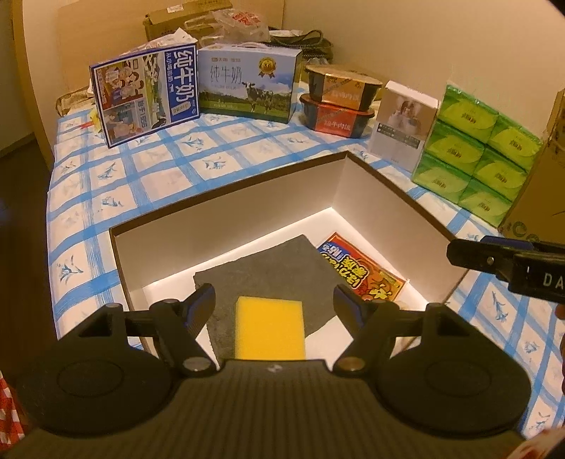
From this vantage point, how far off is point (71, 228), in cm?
37.1 centimetres.
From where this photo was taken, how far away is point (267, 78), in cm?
62.0 centimetres.
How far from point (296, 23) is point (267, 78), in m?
1.122 metres.
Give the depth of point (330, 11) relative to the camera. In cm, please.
107.5 centimetres.
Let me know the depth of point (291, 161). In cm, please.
55.5 centimetres.
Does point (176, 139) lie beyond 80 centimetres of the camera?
No.
